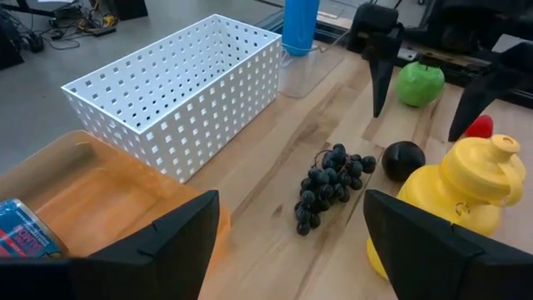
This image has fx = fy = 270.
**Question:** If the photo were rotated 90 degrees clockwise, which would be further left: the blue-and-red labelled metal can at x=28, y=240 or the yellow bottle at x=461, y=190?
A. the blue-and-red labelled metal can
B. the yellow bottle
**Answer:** A. the blue-and-red labelled metal can

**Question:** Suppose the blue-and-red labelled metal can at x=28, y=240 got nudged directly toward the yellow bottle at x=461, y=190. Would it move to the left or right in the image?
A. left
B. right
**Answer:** B. right

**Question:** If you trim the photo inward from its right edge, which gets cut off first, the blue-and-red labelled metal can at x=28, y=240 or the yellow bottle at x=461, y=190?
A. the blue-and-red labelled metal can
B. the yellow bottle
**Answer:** B. the yellow bottle

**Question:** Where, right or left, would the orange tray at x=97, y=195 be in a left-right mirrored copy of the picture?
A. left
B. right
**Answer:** B. right

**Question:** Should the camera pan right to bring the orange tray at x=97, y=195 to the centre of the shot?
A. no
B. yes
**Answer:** A. no

